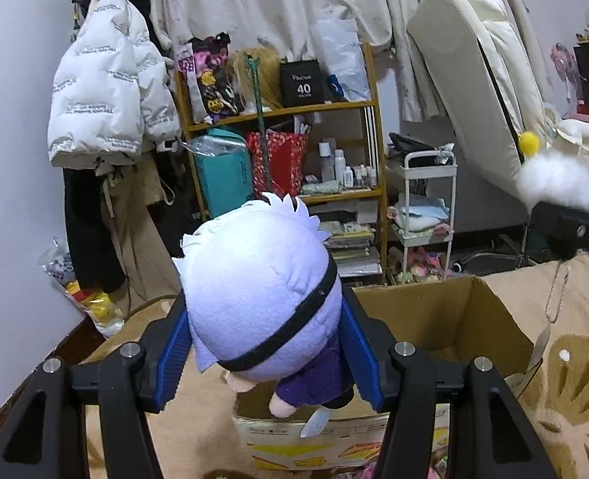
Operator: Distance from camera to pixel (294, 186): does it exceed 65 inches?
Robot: Nope
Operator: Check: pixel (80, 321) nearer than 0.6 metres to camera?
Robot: Nope
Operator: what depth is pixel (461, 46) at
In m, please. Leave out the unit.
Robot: 0.571
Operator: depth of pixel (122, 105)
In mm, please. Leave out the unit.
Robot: 592
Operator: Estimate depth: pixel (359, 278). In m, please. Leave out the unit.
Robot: 1.142
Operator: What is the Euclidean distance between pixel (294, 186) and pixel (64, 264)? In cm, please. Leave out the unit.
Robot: 90.4
